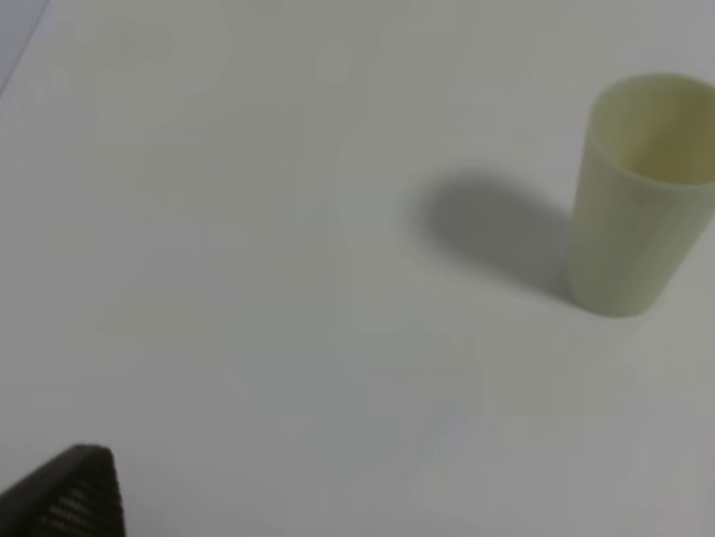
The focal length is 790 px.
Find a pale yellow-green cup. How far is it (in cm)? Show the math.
Location: (671, 142)
Edge pixels: (569, 286), (704, 84)
Apparent size = √((704 - 569)² + (286 - 84)²) = 243 px
Real size ≈ 10.9 cm
Depth = focal length × real size / apparent size = 790 × 10.9 / 243 = 35.4 cm
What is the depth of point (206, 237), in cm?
41.7
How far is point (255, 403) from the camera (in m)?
0.361
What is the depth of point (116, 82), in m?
0.483
